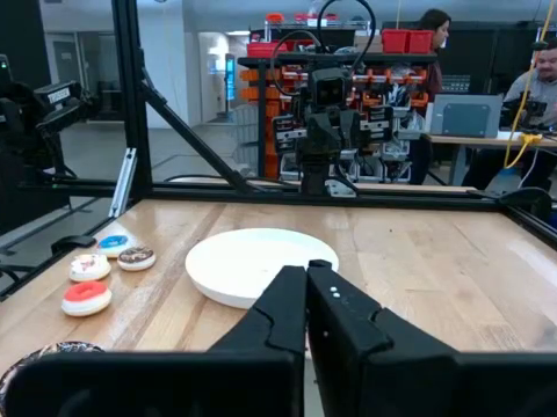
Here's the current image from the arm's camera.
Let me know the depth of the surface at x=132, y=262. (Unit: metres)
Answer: Maybe 0.486m.
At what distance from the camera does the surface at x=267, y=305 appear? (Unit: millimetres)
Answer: Somewhere near 75mm.
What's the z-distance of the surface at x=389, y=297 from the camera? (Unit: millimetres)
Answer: I'd estimate 441mm.
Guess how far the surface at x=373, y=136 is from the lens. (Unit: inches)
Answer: About 23.2in from the camera.
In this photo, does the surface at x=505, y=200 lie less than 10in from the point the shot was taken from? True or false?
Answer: false
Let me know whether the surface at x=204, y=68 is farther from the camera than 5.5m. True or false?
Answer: false
